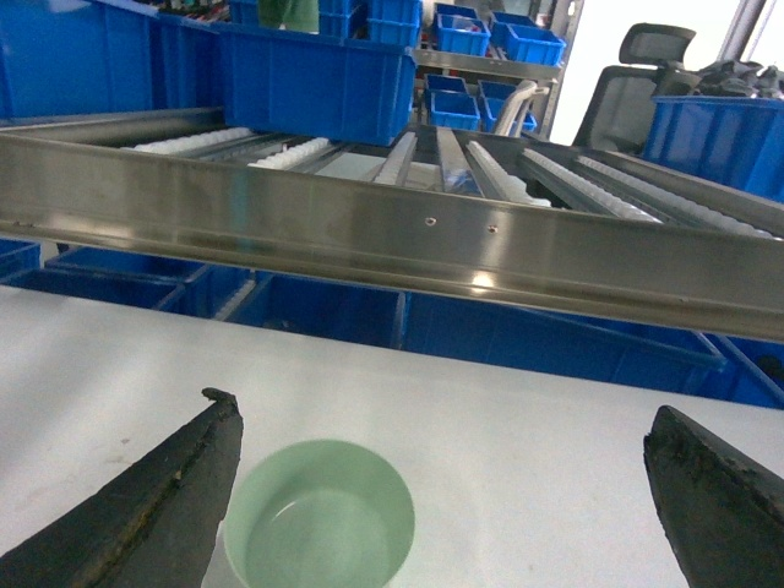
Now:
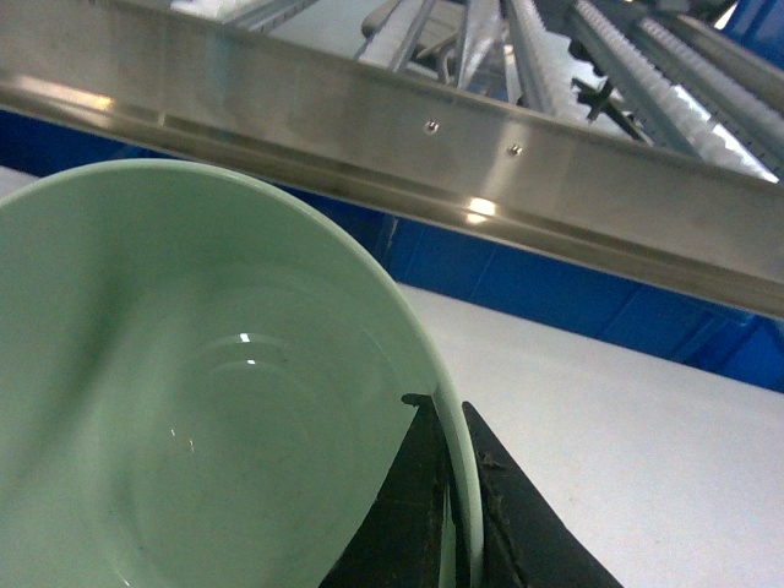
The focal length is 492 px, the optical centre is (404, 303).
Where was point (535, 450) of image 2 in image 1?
[555, 464]
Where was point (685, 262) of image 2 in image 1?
[637, 298]
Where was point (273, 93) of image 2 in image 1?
[316, 211]
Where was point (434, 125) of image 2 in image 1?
[431, 220]
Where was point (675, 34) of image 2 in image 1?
[606, 164]
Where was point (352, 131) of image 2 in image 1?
[373, 231]
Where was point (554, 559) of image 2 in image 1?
on the gripper
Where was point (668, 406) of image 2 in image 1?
hidden
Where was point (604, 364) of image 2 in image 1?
[599, 397]
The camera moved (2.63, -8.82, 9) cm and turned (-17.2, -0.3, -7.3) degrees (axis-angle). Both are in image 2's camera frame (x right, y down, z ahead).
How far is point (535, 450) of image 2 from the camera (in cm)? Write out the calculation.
Match in image 1: (555, 464)
Lens distortion: small
Without the rotation = (555, 464) rotated by (17.2, 0.3, 7.3) degrees = (538, 328)
Disparity in y = 328 - 450 = -122 px
Pixels from centre = 328 - 303 = 25 px
Depth = (focal length * move down - pixels from centre * move ahead) / disparity = (492 * (-8.82) - 25 * 9) / (-122) = (-4339.44 - 225) / (-122) = -4564.44 / (-122) = 37.4 cm
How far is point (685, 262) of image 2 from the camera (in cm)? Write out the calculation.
Match in image 1: (637, 298)
Lens distortion: small
Without the rotation = (637, 298) rotated by (17.2, 0.3, 7.3) degrees = (658, 178)
Disparity in y = 178 - 262 = -84 px
Pixels from centre = 178 - 303 = -125 px
Depth = (focal length * move down - pixels from centre * move ahead) / disparity = (492 * (-8.82) - (-125) * 9) / (-84) = (-4339.44 - (-1125)) / (-84) = -3214.44 / (-84) = 38.3 cm
